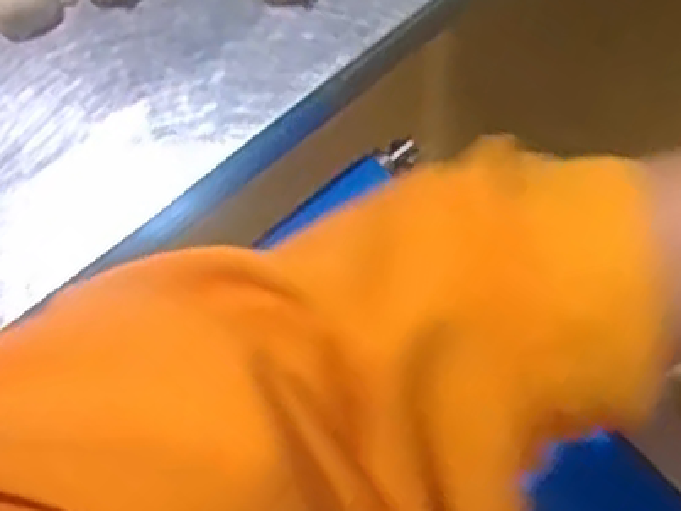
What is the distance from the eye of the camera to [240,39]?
643 millimetres

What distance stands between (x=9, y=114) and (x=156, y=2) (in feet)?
0.39

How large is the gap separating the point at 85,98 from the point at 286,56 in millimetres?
130

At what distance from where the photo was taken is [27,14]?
2.149ft

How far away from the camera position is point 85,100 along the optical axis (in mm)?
654

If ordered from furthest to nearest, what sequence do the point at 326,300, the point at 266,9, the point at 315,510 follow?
the point at 266,9 → the point at 326,300 → the point at 315,510

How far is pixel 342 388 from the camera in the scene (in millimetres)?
284

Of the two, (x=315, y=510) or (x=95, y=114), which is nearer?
(x=315, y=510)

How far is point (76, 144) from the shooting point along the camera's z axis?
0.66 meters

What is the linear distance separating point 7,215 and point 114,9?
150mm

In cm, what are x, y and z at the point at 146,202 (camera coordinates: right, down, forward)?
(-12.2, -3.5, 65.0)

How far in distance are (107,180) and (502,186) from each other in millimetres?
457

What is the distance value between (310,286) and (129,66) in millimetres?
401

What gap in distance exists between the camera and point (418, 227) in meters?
0.26

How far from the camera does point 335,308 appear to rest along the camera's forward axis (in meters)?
0.28

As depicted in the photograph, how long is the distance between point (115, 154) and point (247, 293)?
37.5 cm

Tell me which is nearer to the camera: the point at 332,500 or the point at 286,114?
the point at 332,500

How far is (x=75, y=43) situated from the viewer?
2.163 ft

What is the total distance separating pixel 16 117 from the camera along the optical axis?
0.67 metres

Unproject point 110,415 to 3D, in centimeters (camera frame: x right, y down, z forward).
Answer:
(-5.7, 4.0, 26.4)

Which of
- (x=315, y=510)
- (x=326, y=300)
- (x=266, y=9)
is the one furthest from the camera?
(x=266, y=9)

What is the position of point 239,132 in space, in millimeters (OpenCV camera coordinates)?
(-63, -78, 642)

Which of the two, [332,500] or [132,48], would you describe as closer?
[332,500]
